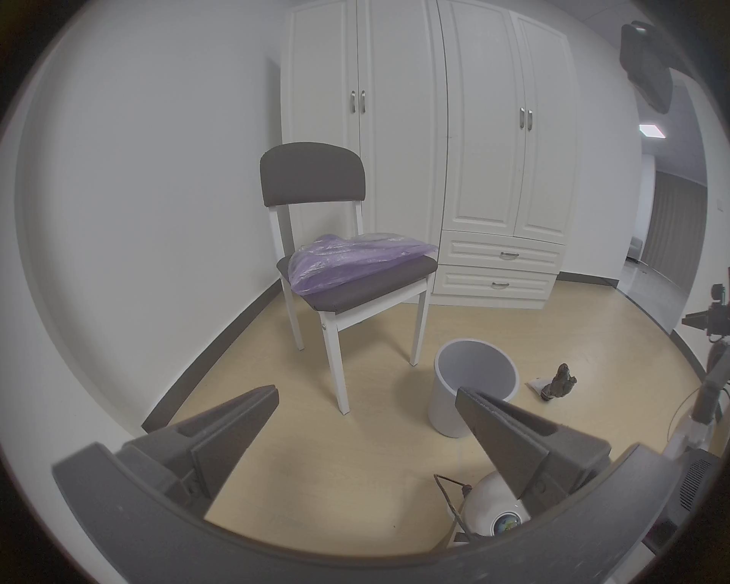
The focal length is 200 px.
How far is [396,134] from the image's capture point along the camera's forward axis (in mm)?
728

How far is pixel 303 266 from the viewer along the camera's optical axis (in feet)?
1.181

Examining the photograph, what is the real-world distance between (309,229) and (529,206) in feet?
3.818

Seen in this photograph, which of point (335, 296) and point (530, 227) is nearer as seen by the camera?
point (335, 296)

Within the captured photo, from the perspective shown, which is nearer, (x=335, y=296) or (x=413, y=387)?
(x=335, y=296)

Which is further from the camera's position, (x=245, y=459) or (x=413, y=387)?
(x=413, y=387)

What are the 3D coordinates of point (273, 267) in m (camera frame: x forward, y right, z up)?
(1.228, -0.603, 0.166)

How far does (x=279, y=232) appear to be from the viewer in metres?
0.597

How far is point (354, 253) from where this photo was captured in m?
0.413

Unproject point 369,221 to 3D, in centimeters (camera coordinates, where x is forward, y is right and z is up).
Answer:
(95.1, 2.7, 35.7)

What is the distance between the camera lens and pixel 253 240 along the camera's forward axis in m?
1.000

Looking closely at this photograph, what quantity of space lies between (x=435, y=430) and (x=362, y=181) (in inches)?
35.73

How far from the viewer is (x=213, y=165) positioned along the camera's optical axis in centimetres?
63.4

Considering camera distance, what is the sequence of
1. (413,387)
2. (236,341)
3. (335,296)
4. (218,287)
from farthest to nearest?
(236,341) > (218,287) > (413,387) > (335,296)

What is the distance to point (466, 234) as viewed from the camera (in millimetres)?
898

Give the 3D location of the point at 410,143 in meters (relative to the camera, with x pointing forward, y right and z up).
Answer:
(0.740, 0.208, 0.670)

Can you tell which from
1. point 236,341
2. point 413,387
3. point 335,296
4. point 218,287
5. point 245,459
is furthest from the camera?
point 236,341

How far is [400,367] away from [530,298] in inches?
37.57

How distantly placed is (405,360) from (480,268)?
0.644m

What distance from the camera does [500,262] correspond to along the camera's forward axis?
36.54 inches

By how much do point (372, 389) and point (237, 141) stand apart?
1.286 meters

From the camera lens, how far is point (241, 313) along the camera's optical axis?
93.8 centimetres

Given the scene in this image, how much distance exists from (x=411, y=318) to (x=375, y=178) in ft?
2.383
